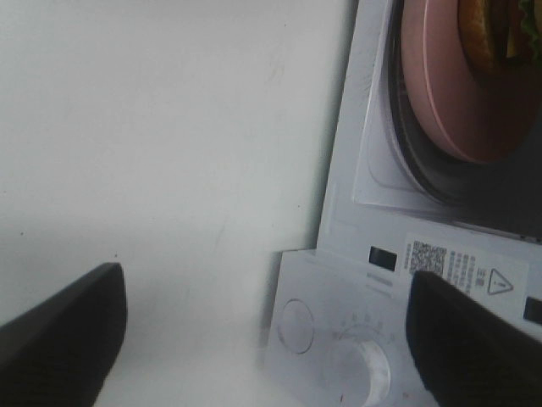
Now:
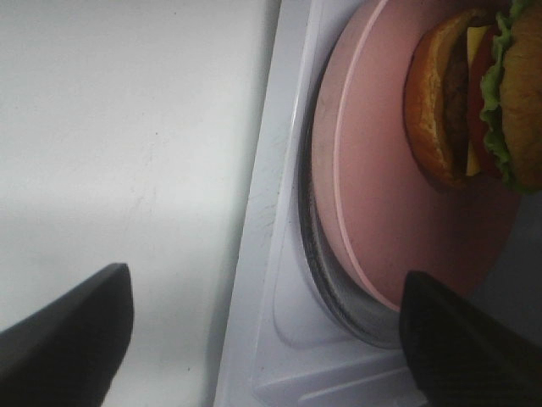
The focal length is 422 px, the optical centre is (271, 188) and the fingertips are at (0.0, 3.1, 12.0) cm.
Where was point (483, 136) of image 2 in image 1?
[520, 21]
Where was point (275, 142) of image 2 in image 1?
[369, 31]
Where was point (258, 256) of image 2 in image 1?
[357, 113]
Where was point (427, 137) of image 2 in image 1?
[477, 31]
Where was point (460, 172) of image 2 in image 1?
[500, 61]
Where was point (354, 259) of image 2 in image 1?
[434, 106]
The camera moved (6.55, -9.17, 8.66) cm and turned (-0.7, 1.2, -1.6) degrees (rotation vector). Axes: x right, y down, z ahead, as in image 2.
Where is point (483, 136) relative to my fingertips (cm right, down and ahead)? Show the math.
Same point in image 1: (520, 21)
Lens distortion: small
With the camera's turn undone = (520, 21) rotated by (0.7, -1.2, 1.6) degrees = (514, 24)
Parallax in y = 24 - 136 = -112 px
Pixels from centre = 24 - 188 = -164 px
Depth = (focal length · move down - pixels from centre · move ahead) / parallax = (422 · (-9.17) - (-164) · 8.66) / (-112) = (-3869.74 - (-1420.24)) / (-112) = -2449.5 / (-112) = 21.9 cm
Right of the camera = (x - centre x) · depth / focal length = (483 - 271) · 21.9 / 422 = 11.0 cm
Down from the camera = (y - centre y) · depth / focal length = (136 - 188) · 21.9 / 422 = -2.7 cm
Offset = (right, down, depth) - fingertips = (11.0, -2.7, 21.9) - (0.0, 3.1, 12.0) = (11.0, -5.8, 9.9) cm
Between the fingers? no
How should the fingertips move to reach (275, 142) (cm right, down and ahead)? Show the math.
Same point in image 1: (369, 31)
Lens distortion: small
With the camera's turn undone = (369, 31) rotated by (0.7, -1.2, 1.6) degrees = (365, 29)
Parallax in y = 29 - 142 = -113 px
Pixels from centre = 29 - 188 = -159 px
Depth = (focal length · move down - pixels from centre · move ahead) / parallax = (422 · (-9.17) - (-159) · 8.66) / (-113) = (-3869.74 - (-1376.94)) / (-113) = -2492.8 / (-113) = 22.1 cm
Right of the camera = (x - centre x) · depth / focal length = (275 - 271) · 22.1 / 422 = 0.2 cm
Down from the camera = (y - centre y) · depth / focal length = (142 - 188) · 22.1 / 422 = -2.4 cm
Offset = (right, down, depth) - fingertips = (0.2, -2.4, 22.1) - (0.0, 3.1, 12.0) = (0.2, -5.5, 10.1) cm
Between the fingers? no
